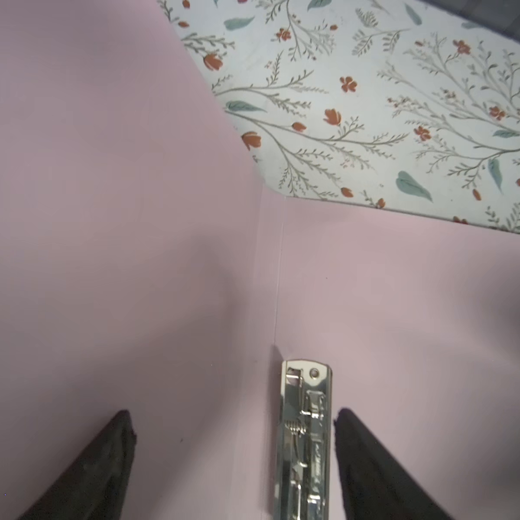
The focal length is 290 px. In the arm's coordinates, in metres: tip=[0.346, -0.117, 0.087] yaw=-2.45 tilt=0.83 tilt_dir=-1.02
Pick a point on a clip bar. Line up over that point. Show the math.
Clip bar: pixel (305, 432)
Spot straight below the gripper: (209, 408)
Error right in the image ≈ 0.052 m
Error up in the image ≈ -0.013 m
Image right, in the arm's axes = (cos(yaw), sin(yaw)) = (cos(-2.45), sin(-2.45)) = (-0.770, -0.638)
Image up, in the arm's axes = (-sin(yaw), cos(yaw)) = (0.638, -0.770)
Move = error right × image right + error up × image up = 0.052 × (-0.770, -0.638) + (-0.013) × (0.638, -0.770) = (-0.048, -0.023) m
Goal = tip + move = (0.346, -0.117) + (-0.048, -0.023) = (0.298, -0.140) m
Distance to move = √((-0.048)² + (-0.023)²) = 0.053 m
Lined up already (within 0.02 m)? 0.053 ≥ 0.02, so no
